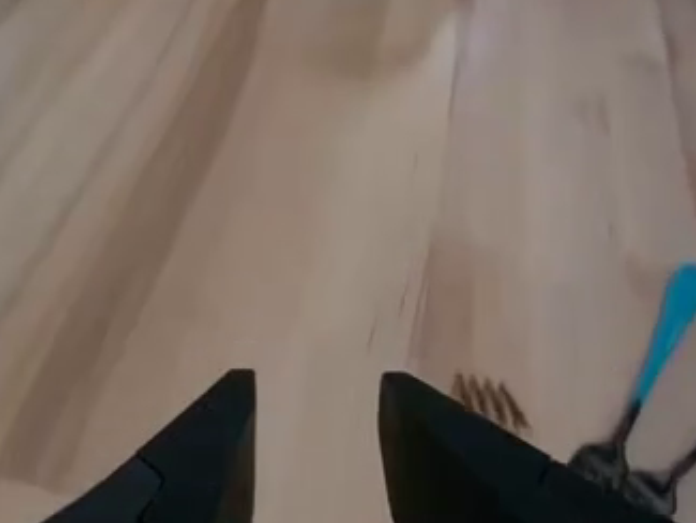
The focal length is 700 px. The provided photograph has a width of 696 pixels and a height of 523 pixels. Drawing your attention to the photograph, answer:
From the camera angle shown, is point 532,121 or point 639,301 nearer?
point 639,301

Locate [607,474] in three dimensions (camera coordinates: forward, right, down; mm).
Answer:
(265, 94, 79)

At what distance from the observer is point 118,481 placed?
0.066 metres

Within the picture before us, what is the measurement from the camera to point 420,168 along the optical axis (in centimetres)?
36.1

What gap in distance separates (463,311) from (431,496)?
226 mm

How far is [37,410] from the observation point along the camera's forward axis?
23.3 centimetres

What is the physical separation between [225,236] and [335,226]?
2.03 inches

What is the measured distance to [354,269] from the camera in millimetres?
308

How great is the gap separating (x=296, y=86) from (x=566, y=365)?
0.202 meters

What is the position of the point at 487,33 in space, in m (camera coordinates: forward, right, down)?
(0.461, 0.087, -0.145)

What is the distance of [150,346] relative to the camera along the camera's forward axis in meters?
0.260

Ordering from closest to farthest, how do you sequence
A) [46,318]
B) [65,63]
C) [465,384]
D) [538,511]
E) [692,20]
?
[538,511], [46,318], [465,384], [65,63], [692,20]

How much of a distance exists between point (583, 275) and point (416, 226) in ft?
0.262

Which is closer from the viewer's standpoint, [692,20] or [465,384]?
[465,384]

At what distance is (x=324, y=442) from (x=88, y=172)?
0.542 feet

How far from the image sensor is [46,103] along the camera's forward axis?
0.334m

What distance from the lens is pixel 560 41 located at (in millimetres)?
470

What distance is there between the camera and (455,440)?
0.081 m

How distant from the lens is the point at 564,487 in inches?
2.75

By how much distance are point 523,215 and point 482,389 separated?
0.354 ft

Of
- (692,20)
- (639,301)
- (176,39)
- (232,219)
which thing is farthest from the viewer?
(692,20)

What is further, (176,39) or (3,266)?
(176,39)

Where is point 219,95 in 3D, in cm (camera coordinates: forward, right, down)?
(36.6, -6.9, -8.8)
